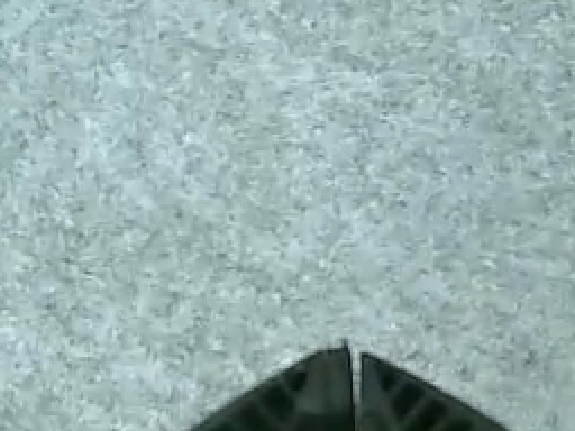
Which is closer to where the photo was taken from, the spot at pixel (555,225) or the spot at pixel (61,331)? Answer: spot at pixel (555,225)
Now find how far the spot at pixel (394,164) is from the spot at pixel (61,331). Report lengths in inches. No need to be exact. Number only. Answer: 4
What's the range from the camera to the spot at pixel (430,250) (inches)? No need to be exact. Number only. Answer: 10
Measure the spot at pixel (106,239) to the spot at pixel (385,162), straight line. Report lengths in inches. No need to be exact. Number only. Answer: 3
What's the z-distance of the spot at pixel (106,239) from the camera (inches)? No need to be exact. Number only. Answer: 11
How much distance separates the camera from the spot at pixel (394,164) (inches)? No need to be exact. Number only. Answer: 10
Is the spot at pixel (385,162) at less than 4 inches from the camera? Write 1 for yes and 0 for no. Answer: 0
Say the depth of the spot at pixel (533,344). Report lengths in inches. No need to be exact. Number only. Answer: 10
